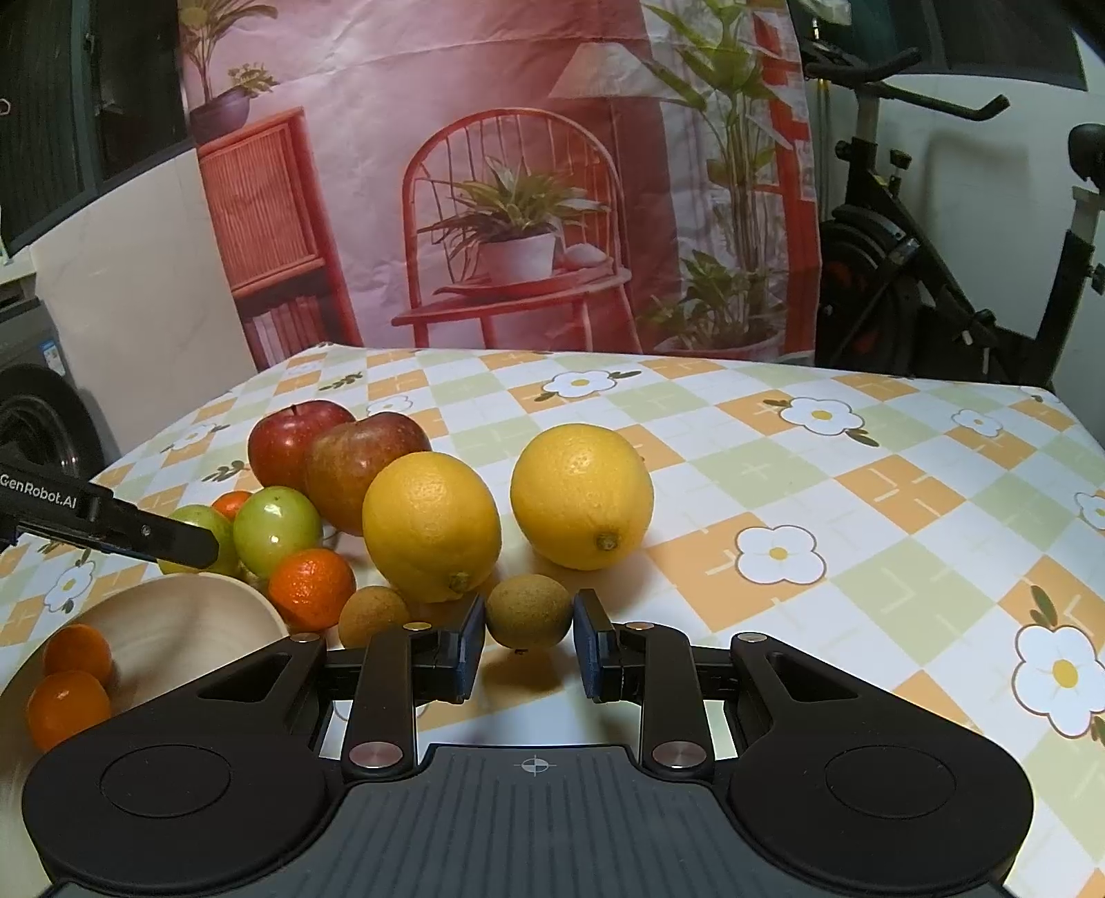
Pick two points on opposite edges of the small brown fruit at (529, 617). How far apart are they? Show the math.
Physical size: about 2.2 cm
Edges: (529, 574), (529, 651)
Size in the image = 651 - 574 = 77 px
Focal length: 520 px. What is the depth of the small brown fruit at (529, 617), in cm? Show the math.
Distance from the camera = focal length * physical size / size in the image = 520 * 2.2 / 77 = 14.9 cm
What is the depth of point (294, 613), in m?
0.188
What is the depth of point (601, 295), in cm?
95.7
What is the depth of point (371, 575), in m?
0.234
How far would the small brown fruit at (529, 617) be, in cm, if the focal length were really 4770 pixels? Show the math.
Distance from the camera = focal length * physical size / size in the image = 4770 * 2.2 / 77 = 136.3 cm
